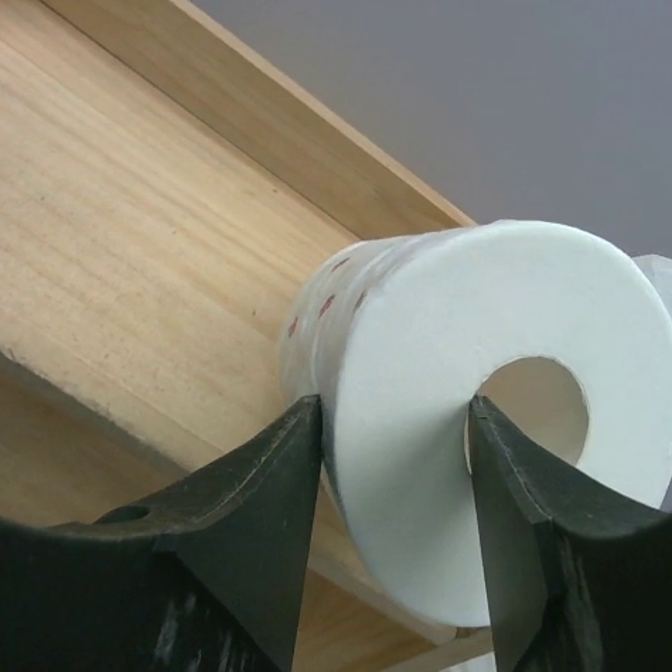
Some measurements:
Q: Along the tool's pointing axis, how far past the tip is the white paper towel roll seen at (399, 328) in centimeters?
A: 0.7
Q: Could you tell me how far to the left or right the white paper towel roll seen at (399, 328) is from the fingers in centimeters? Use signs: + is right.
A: 0.2
